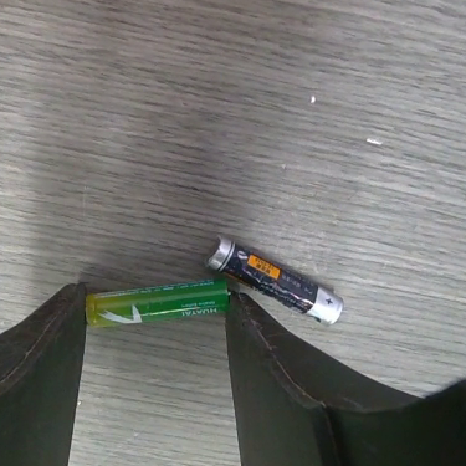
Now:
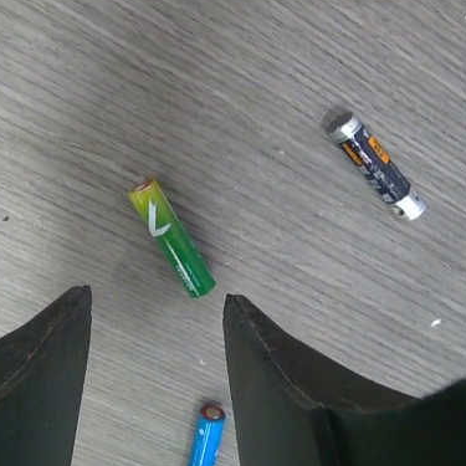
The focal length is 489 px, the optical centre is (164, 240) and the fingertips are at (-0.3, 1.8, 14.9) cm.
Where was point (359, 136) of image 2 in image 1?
[235, 259]
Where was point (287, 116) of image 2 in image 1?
[161, 257]
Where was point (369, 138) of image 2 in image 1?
[248, 258]
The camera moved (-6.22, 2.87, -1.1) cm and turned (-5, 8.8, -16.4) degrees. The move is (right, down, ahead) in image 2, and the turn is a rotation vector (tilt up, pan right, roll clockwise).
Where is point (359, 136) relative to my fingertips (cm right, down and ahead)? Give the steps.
Match in image 1: (235, 259)
Lens distortion: small
With the camera's turn undone = (235, 259) rotated by (5, -8.8, 16.4) degrees = (158, 225)
Disparity in x = 158 - 359 = -201 px
Pixels from centre = 158 - 164 = -6 px
Depth = (focal length * move right - pixels from centre * move ahead) / disparity = (489 * (-6.22) - (-6) * (-1.1)) / (-201) = (-3041.58 - 6.6) / (-201) = -3048.18 / (-201) = 15.2 cm
Right of the camera = (x - centre x) * depth / focal length = (359 - 164) * 15.2 / 489 = 6.1 cm
Down from the camera = (y - centre y) * depth / focal length = (136 - 240) * 15.2 / 489 = -3.2 cm
From the fingertips = (right, down, depth) - fingertips = (6.1, -3.2, 15.2) - (-0.3, 1.8, 14.9) = (6.4, -5.0, 0.3) cm
Between the fingers? no
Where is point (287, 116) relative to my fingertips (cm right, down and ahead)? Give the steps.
Match in image 1: (161, 257)
Lens distortion: small
With the camera's turn undone = (161, 257) rotated by (5, -8.8, 16.4) degrees = (88, 202)
Disparity in x = 88 - 287 = -199 px
Pixels from centre = 88 - 164 = -76 px
Depth = (focal length * move right - pixels from centre * move ahead) / disparity = (489 * (-6.22) - (-76) * (-1.1)) / (-199) = (-3041.58 - 83.6) / (-199) = -3125.18 / (-199) = 15.7 cm
Right of the camera = (x - centre x) * depth / focal length = (287 - 164) * 15.7 / 489 = 3.9 cm
Down from the camera = (y - centre y) * depth / focal length = (116 - 240) * 15.7 / 489 = -4.0 cm
From the fingertips = (right, down, depth) - fingertips = (3.9, -4.0, 15.7) - (-0.3, 1.8, 14.9) = (4.2, -5.8, 0.8) cm
Between the fingers? no
